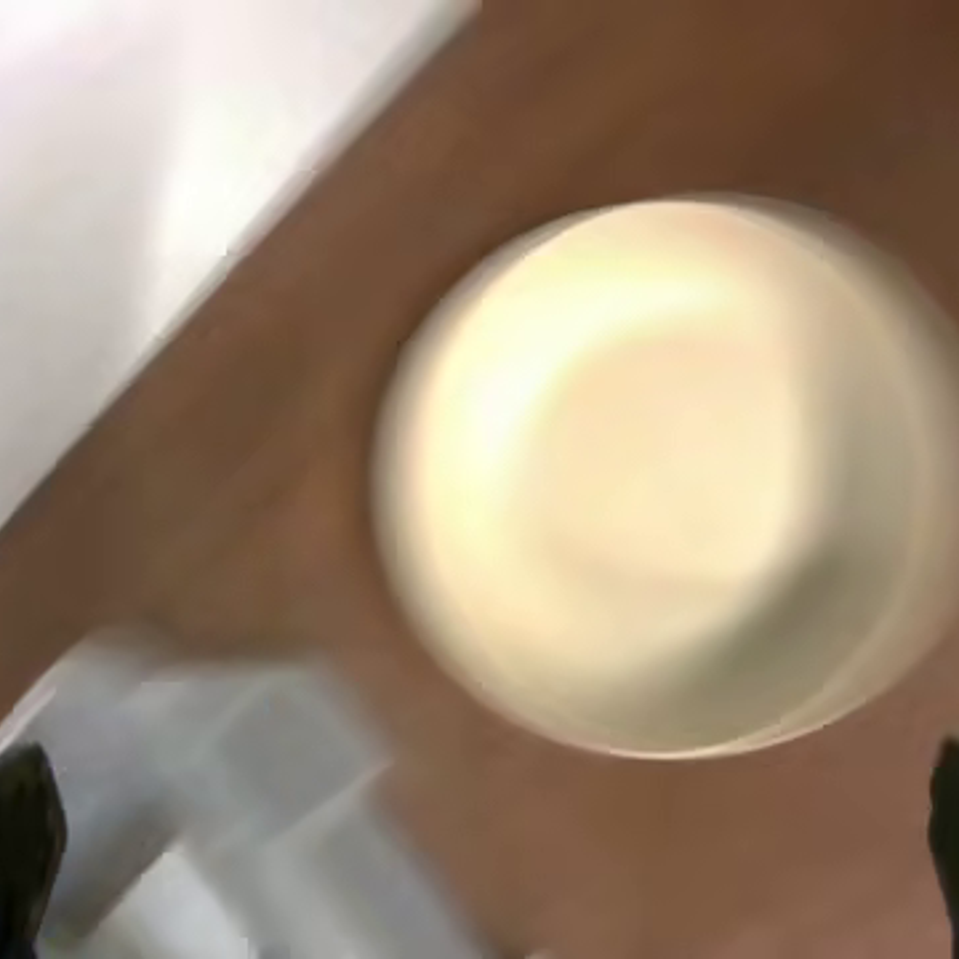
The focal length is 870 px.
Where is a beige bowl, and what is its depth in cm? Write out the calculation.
Pixel: (685, 451)
Edges: (681, 201), (681, 755)
Apparent size = 755 - 201 = 554 px
True size ~ 21.9 cm
Distance from the camera = focal length * true size / apparent size = 870 * 21.9 / 554 = 34.4 cm
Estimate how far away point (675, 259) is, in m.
0.344
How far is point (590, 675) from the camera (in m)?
0.360
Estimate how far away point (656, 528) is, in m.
0.355
